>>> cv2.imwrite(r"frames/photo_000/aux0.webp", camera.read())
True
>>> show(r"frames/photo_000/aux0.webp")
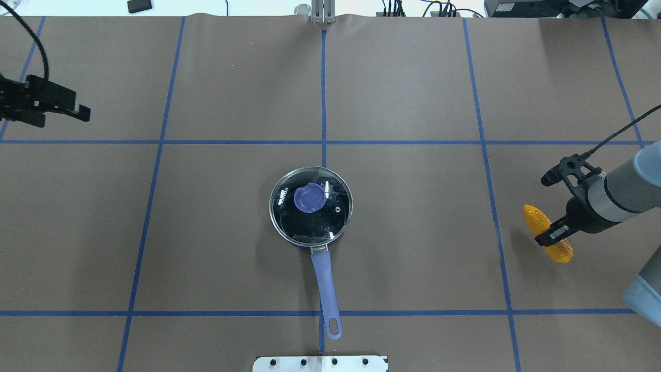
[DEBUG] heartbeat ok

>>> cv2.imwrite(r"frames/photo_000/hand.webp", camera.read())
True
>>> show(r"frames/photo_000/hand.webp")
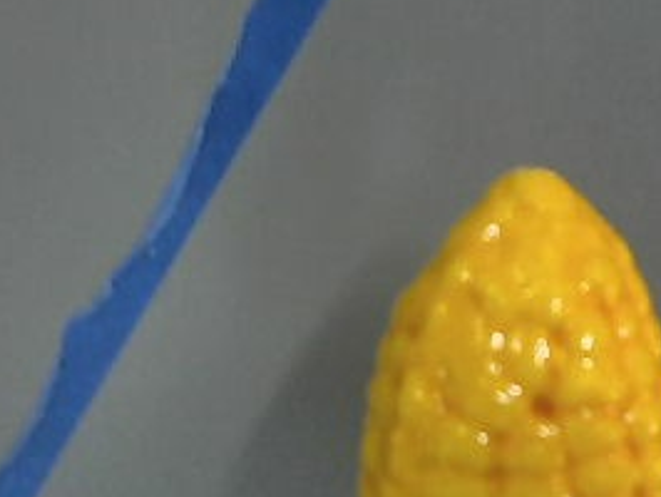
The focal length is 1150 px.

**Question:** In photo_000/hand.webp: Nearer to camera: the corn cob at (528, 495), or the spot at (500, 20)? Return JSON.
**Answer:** {"answer": "corn cob at (528, 495)"}

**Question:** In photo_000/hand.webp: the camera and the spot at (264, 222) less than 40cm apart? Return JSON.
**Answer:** {"answer": true}

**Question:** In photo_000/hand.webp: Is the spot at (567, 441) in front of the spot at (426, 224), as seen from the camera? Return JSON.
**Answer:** {"answer": true}

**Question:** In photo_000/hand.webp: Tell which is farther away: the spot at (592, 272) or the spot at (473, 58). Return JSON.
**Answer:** {"answer": "spot at (473, 58)"}

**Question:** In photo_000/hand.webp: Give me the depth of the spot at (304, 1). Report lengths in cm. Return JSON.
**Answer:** {"answer_cm": 18.1}

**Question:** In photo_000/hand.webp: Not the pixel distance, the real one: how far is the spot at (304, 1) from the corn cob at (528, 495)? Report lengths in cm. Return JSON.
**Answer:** {"answer_cm": 8.8}

